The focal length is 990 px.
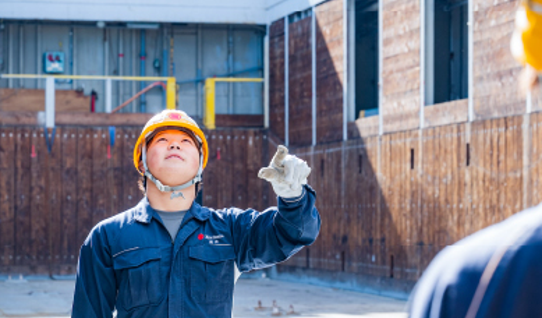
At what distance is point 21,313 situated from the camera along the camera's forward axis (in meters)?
15.4

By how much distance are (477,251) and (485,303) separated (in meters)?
0.08

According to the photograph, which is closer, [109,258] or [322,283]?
[109,258]

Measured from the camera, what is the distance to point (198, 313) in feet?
13.7

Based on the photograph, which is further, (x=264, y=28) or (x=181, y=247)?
(x=264, y=28)

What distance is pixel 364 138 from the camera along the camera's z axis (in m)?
19.4

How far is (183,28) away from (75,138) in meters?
4.27

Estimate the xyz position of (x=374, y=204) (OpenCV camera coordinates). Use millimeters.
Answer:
(1978, 871, 18975)

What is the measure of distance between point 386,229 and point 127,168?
7.23 meters

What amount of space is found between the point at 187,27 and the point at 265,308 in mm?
11329

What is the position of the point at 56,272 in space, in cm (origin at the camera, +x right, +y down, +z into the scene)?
(-490, 260, 2323)

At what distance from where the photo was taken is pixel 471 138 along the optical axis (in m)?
15.7

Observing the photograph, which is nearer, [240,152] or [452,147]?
[452,147]

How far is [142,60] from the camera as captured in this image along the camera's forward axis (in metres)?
25.3

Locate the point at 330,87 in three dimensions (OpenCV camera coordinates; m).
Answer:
(1.26, -1.51, 20.75)

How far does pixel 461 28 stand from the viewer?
783 inches

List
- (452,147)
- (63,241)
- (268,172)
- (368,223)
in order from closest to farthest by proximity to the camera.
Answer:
(268,172) < (452,147) < (368,223) < (63,241)

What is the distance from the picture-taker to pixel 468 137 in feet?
51.9

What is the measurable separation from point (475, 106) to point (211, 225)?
465 inches

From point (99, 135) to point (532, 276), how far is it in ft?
72.5

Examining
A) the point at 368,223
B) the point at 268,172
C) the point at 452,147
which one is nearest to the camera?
the point at 268,172

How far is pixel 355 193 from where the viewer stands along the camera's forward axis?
1971 centimetres

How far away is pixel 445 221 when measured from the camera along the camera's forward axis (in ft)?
54.1
